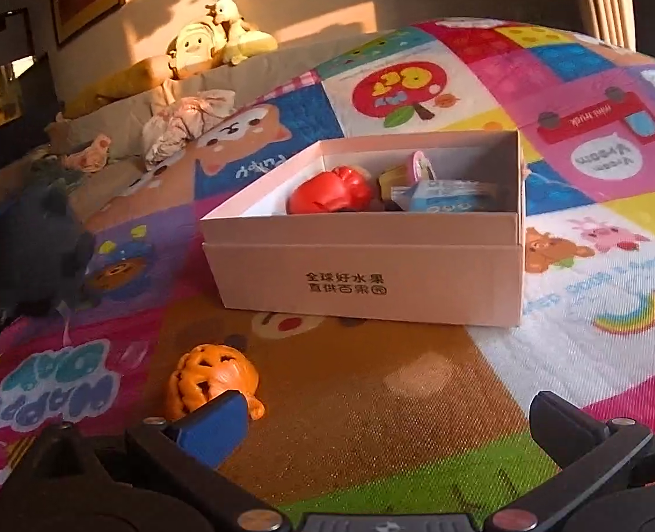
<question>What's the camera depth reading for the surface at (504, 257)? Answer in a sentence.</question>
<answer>The camera is separated from the surface at (504, 257) by 20.2 cm.</answer>
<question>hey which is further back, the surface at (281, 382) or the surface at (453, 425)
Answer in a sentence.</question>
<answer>In terms of distance to the camera, between the surface at (281, 382) and the surface at (453, 425) the larger belongs to the surface at (281, 382).</answer>
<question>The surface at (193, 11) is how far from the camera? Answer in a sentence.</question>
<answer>From the viewpoint of this photo, the surface at (193, 11) is 158.2 cm away.</answer>
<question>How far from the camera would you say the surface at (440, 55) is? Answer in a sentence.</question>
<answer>The surface at (440, 55) sits 55.7 cm from the camera.</answer>
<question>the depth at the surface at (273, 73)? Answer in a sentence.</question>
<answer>The range from the camera to the surface at (273, 73) is 133.1 cm.</answer>
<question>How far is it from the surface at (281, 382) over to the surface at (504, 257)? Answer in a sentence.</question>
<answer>The distance of the surface at (281, 382) from the surface at (504, 257) is about 13.2 cm.</answer>
